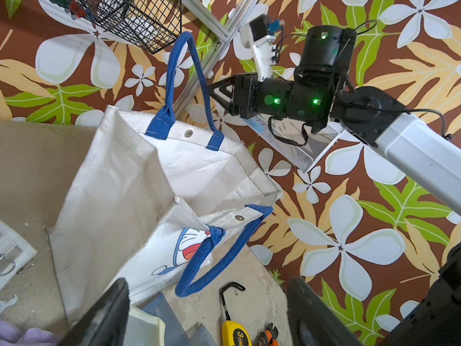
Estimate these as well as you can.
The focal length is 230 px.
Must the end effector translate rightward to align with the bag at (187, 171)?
No.
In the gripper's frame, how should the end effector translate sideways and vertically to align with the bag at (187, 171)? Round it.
Left by 2 in, down by 5 in.
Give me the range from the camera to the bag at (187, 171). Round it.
About 17 in.
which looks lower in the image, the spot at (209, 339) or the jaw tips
The spot at (209, 339).
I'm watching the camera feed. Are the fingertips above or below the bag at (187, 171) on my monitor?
Below.
